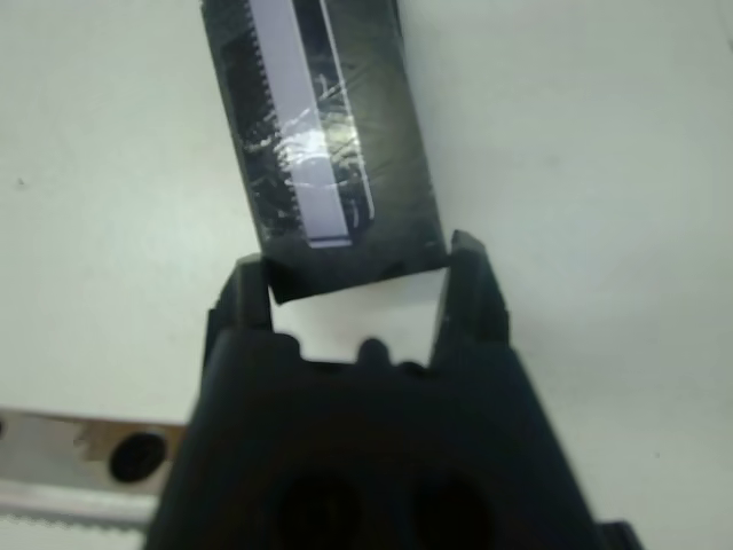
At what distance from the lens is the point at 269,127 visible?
0.332 feet

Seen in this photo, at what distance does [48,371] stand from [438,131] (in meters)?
0.20

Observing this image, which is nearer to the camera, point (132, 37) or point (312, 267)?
point (312, 267)

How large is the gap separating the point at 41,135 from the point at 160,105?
0.06 meters

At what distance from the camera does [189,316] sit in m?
0.15

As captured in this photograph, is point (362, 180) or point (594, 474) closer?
point (362, 180)

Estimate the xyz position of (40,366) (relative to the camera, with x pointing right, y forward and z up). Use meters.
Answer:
(-0.141, 0.153, -0.041)

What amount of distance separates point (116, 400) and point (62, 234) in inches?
3.15

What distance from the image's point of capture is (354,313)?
5.73 inches

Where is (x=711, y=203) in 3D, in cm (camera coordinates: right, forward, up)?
(14.6, 13.1, 2.9)

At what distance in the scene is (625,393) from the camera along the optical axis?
133 millimetres

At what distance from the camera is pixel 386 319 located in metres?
0.14

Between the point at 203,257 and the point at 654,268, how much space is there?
0.19m

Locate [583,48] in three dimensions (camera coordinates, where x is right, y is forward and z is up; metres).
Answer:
(0.098, 0.137, 0.094)

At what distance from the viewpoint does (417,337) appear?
5.60 inches

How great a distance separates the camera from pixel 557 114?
0.14 metres

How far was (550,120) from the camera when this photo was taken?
0.14 meters

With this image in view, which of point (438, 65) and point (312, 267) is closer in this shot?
point (312, 267)

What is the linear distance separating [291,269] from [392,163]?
0.04m

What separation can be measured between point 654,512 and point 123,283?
0.798ft

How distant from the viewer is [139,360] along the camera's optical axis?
0.496 ft
